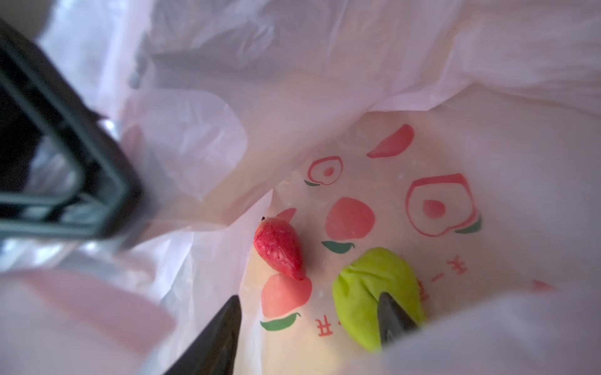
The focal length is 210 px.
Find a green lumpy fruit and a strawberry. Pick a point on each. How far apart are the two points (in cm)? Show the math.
Green lumpy fruit: pixel (367, 285), depth ≈ 15.7 cm
Strawberry: pixel (278, 248), depth ≈ 22.6 cm
Offset in the image plane ≈ 7.6 cm
Depth offset = 22.6 - 15.7 = 6.9 cm
Straight-line distance = √(offset in the image plane² + depth offset²) = √(7.6² + 6.9²) = 10.3 cm
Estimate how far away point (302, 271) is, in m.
0.228
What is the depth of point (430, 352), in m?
0.162
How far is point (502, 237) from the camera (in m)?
0.173
